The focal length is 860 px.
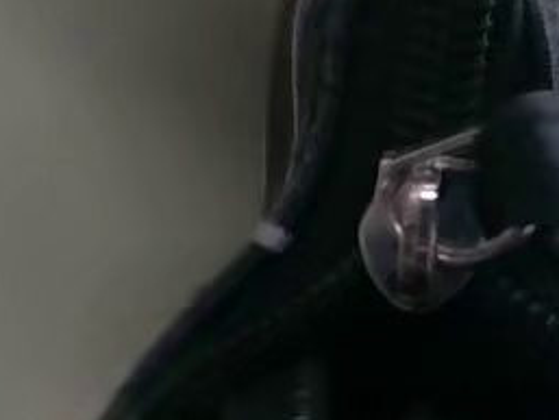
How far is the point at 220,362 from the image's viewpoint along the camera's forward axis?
7.0 cm

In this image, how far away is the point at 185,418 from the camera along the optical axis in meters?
0.069

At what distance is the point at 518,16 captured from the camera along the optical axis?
0.234 ft

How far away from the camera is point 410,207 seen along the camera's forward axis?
0.066 metres

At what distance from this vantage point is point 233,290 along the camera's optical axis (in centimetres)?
7.4

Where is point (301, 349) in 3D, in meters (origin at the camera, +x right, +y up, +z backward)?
(0.002, -0.011, -0.070)

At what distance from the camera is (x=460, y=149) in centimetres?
6.8

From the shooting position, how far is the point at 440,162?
68 mm

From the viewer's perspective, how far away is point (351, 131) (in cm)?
7.2

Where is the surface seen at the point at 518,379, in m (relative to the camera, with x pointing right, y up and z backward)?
(0.018, -0.013, -0.065)

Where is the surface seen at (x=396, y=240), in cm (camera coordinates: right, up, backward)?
(0.9, -0.2, -6.6)

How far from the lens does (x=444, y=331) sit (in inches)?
2.63
